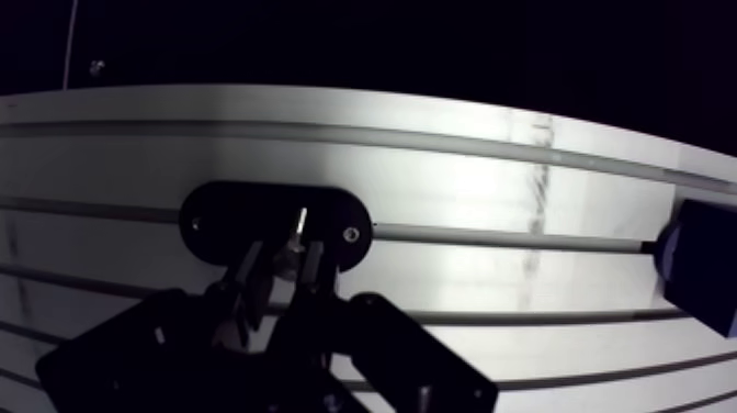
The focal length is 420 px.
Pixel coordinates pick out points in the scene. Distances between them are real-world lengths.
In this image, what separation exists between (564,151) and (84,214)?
0.293 metres

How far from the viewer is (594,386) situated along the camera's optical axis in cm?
25.7

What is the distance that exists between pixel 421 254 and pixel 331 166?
0.224 ft

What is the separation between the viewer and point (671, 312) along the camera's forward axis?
0.827ft

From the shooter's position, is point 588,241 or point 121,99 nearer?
point 121,99

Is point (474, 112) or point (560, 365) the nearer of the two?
point (474, 112)

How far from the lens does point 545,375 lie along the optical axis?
252 millimetres

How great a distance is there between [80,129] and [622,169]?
1.114ft

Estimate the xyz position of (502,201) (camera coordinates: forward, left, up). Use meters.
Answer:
(0.225, -0.077, 0.009)

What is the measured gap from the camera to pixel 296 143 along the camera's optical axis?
8.45 inches

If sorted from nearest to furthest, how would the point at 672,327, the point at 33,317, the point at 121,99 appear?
the point at 121,99 → the point at 33,317 → the point at 672,327

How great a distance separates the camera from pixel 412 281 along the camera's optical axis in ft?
0.764

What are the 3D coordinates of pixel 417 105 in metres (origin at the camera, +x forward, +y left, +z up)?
(0.212, -0.028, 0.058)

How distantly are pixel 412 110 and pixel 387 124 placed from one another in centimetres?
1.5

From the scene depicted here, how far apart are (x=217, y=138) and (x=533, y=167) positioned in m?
0.174

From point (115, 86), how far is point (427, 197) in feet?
0.625

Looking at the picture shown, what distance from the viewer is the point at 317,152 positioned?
21.6 centimetres

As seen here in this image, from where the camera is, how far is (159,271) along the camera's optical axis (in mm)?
227

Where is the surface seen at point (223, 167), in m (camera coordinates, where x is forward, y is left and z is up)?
(0.216, 0.075, 0.027)

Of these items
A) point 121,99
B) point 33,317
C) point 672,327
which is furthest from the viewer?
point 672,327

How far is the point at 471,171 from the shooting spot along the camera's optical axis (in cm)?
22.1

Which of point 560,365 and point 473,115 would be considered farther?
point 560,365

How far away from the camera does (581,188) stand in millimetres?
225
